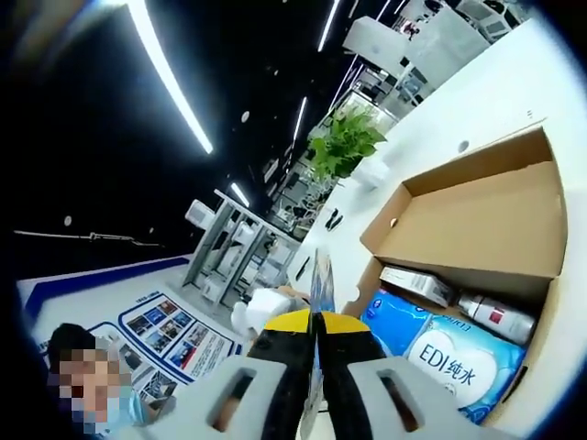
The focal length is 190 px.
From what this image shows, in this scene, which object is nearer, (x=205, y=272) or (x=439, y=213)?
(x=439, y=213)

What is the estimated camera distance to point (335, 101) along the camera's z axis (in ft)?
16.504

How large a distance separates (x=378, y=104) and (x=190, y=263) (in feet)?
18.836

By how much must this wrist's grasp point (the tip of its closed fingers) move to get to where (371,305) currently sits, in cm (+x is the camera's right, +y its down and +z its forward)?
(9.1, 8.2, 16.3)

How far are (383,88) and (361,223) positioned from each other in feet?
17.462

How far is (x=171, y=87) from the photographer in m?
1.051

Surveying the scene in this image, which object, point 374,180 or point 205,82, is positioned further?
point 205,82

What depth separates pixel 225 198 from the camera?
222.6 cm

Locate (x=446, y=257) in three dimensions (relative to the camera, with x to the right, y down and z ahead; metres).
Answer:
(0.147, 0.036, 0.168)

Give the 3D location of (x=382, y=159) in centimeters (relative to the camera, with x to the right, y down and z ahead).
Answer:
(38.7, -34.4, 94.0)

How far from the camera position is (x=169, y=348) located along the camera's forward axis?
1048 mm

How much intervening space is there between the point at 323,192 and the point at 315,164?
5.137 meters

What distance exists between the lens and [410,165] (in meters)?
0.575

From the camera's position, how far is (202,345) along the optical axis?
4.654 ft

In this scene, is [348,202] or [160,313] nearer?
[348,202]

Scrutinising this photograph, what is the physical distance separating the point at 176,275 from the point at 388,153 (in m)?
3.027

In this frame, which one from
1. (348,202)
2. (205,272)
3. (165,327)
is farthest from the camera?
(205,272)

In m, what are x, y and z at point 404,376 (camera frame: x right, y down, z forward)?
(0.033, 0.053, 0.045)

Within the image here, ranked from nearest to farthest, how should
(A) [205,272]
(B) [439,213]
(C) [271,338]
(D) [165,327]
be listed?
(C) [271,338]
(B) [439,213]
(D) [165,327]
(A) [205,272]

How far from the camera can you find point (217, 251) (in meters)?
3.218

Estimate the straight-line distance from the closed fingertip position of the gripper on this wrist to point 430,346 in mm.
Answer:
134

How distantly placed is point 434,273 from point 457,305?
5.7 centimetres

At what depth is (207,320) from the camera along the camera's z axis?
190.8 cm

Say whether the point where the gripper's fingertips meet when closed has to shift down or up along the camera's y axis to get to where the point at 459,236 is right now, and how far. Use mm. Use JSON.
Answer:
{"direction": "up", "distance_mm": 41}

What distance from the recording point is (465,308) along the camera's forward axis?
0.508 ft

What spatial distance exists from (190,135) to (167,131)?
0.364 metres

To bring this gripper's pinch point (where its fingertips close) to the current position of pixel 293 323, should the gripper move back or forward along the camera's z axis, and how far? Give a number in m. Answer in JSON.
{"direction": "back", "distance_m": 0.038}
